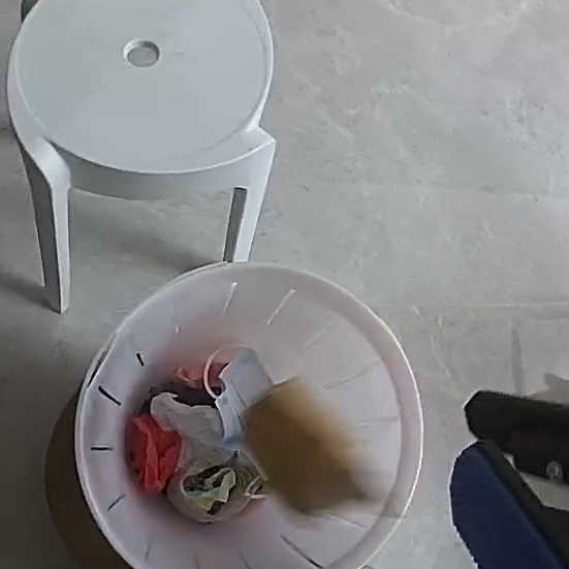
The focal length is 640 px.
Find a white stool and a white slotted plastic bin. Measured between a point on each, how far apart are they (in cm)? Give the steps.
White stool: pixel (140, 70), depth ≈ 59.6 cm
White slotted plastic bin: pixel (307, 326), depth ≈ 51.5 cm
Difference across the image ≈ 28.2 cm
Depth difference = 59.6 − 51.5 = 8.1 cm
Straight-line distance = √(difference across the image² + depth difference²) = √(28.2² + 8.1²) = 29.3 cm
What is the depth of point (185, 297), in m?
0.47
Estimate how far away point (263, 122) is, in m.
1.07
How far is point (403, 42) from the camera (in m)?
1.15
